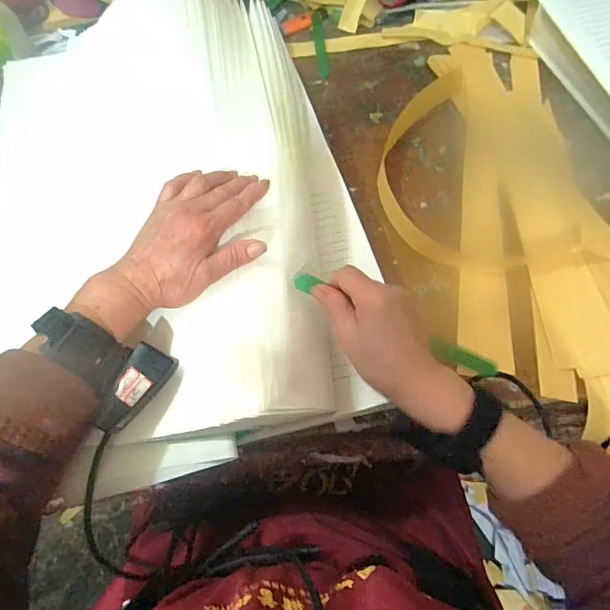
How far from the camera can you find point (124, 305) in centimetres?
31.2

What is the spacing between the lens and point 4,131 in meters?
0.462

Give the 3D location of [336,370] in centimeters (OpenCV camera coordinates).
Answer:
(2.6, 5.8, 37.4)

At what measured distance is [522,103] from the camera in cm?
63.4

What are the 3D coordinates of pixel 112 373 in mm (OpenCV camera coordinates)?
(-143, 51, 302)

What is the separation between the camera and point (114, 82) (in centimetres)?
47.9

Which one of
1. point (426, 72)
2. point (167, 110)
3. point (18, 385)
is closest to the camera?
point (18, 385)

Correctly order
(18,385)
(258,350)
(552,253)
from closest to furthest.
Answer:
(18,385)
(258,350)
(552,253)

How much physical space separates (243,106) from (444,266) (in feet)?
0.955

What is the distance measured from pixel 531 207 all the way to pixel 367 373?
369mm

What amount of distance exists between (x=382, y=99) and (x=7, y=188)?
512mm

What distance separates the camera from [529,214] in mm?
544

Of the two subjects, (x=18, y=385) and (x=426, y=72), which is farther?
(x=426, y=72)

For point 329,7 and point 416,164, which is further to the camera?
point 329,7

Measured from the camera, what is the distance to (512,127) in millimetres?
616

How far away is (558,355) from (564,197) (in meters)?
0.208

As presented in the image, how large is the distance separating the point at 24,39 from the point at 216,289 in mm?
632

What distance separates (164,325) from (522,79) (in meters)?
0.661

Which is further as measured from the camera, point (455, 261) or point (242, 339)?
point (455, 261)

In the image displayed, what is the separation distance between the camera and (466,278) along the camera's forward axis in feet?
1.663

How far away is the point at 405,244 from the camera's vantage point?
0.522 meters

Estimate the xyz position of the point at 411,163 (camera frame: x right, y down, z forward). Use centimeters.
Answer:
(14.1, -19.1, 58.2)

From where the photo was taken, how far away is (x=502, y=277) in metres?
0.508
